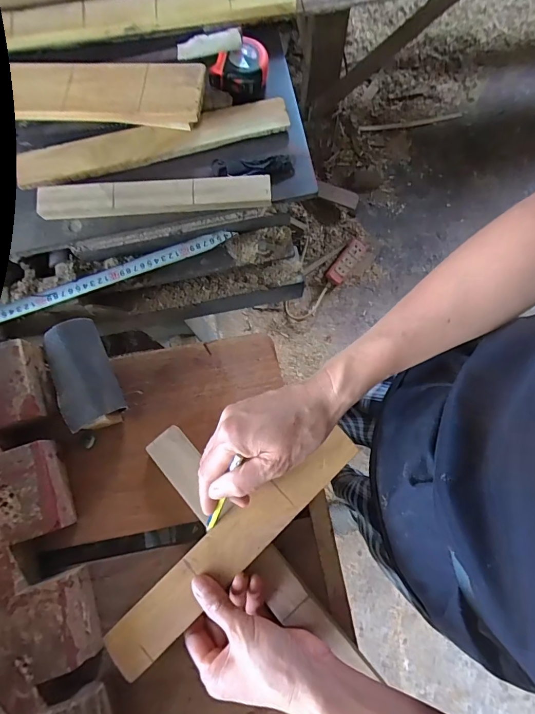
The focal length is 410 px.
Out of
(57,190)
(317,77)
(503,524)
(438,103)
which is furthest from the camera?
(438,103)

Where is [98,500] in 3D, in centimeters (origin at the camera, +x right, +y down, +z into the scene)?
(-16.6, 14.2, 40.3)

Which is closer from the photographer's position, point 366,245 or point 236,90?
point 236,90

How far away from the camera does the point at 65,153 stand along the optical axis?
53.1cm

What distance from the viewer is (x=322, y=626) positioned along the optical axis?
0.36 m

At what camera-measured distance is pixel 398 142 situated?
1424 millimetres

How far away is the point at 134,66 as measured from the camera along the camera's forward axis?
530 mm

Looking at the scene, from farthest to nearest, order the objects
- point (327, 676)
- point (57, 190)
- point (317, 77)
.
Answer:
point (317, 77)
point (57, 190)
point (327, 676)

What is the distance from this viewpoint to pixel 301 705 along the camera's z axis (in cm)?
28.5

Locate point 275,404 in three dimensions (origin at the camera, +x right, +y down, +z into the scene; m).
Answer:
(0.006, 0.037, 0.315)

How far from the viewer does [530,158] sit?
1394 millimetres

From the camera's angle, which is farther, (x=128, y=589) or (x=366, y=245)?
(x=366, y=245)

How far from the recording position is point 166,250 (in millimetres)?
551

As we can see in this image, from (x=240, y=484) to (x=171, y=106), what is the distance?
459mm

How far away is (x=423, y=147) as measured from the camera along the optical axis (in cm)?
142.8

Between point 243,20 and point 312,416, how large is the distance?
57.5cm

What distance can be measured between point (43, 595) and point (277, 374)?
283 mm

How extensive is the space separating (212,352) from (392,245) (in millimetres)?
1097

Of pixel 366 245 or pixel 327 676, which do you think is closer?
pixel 327 676

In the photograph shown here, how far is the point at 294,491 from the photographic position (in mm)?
369

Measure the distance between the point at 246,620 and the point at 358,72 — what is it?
158.1 cm

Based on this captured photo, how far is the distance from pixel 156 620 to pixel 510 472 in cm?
30.7

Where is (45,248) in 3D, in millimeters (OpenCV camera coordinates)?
(-289, -140, 531)
